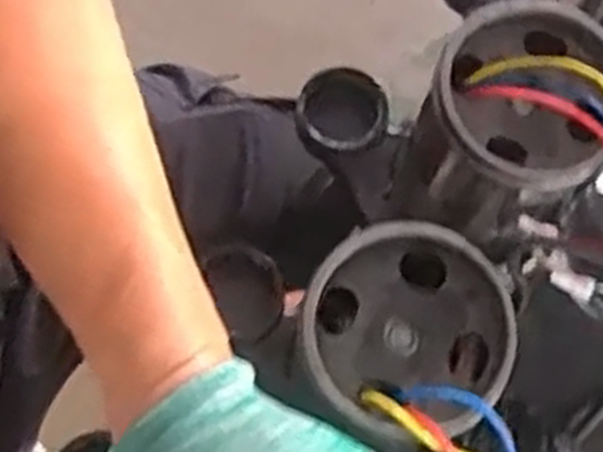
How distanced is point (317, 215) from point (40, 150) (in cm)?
29.3

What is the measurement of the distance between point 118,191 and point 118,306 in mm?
42

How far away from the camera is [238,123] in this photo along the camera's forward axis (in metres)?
0.644

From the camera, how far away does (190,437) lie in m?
0.360

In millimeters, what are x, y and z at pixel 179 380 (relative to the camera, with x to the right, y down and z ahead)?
(-44, 55, 371)

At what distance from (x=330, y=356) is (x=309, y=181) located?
8.99 inches

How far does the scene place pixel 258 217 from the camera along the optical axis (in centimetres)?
64.4

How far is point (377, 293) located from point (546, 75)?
5.13 inches

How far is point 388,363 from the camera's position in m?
0.439

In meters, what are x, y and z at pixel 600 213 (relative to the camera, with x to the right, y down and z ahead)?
(0.160, -0.007, 0.537)

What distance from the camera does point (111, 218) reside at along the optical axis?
0.371 metres

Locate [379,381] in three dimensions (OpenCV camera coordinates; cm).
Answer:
(3.3, 6.5, 43.4)

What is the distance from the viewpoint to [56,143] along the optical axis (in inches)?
14.80

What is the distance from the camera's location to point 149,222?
0.377 meters

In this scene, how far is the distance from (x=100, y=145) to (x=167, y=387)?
9.2 cm

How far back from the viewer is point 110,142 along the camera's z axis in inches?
14.89

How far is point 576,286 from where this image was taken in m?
0.486

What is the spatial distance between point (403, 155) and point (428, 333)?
17.8 cm
